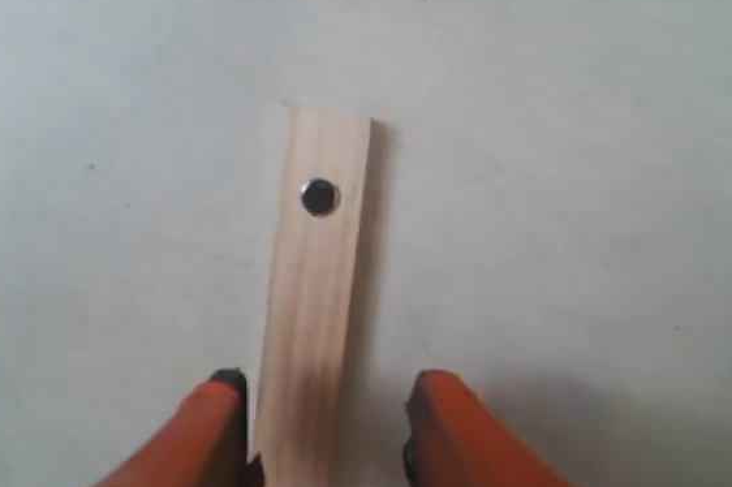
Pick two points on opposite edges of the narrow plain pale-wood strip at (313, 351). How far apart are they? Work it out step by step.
Real span ≈ 1.6 cm
Opposite edges: (265, 346), (343, 355)
Span in pixels = √((343 − 265)² + (355 − 346)²) = 79 px
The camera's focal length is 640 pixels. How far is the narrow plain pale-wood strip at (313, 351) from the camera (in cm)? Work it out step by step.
Distance = focal length × real span ÷ span in pixels = 640 × 1.6 ÷ 79 = 13.0 cm
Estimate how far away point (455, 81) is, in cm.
13.4
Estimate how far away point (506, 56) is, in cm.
13.3
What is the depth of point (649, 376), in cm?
14.2
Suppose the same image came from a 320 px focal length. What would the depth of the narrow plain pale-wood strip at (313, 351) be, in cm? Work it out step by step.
Distance = focal length × real span ÷ span in pixels = 320 × 1.6 ÷ 79 = 6.5 cm
